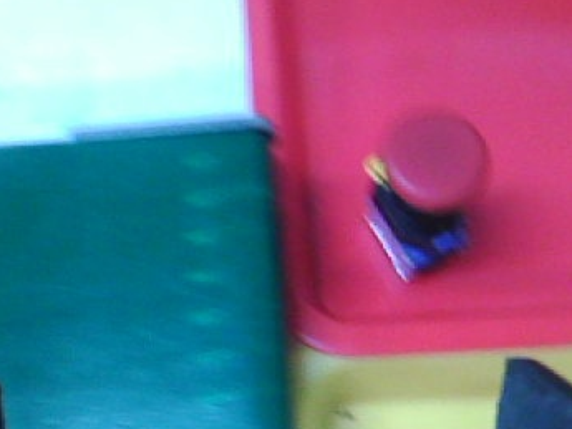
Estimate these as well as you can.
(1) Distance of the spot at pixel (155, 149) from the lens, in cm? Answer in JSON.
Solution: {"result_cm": 31}
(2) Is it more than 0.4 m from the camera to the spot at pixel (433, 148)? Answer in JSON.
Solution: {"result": false}
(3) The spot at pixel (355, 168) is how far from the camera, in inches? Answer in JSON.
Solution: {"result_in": 15}
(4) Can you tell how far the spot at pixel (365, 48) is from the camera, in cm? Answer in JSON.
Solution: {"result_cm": 41}
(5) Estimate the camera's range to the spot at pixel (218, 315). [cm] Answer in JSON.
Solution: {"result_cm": 28}
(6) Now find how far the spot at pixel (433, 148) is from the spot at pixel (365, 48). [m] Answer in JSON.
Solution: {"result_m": 0.13}
